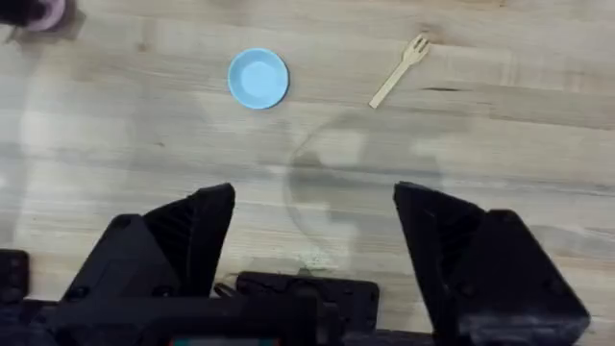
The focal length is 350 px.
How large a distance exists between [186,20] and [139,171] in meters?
0.212

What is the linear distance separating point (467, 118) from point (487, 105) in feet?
0.105

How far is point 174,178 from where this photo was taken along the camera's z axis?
48.4 centimetres

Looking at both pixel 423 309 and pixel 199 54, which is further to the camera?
pixel 423 309

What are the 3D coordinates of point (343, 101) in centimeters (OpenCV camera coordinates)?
(4.2, -9.0, 47.3)

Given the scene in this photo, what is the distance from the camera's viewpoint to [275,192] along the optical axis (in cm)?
48.6

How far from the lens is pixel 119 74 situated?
469 mm

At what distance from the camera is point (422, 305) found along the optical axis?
19.76 inches

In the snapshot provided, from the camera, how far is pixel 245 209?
48.8 cm

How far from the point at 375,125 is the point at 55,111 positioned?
17.03 inches

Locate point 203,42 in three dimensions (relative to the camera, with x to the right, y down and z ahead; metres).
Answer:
(-0.144, -0.166, 0.465)

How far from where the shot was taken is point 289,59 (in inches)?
18.38

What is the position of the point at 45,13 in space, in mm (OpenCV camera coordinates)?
(-341, -198, 450)

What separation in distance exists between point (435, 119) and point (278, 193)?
23.7cm

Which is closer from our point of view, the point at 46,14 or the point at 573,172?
the point at 46,14

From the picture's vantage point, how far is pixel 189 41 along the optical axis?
465mm

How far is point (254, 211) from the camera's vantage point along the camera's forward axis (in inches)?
19.25

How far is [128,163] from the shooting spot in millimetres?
482

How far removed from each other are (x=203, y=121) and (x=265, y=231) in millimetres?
173

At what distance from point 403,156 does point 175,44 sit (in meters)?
0.339
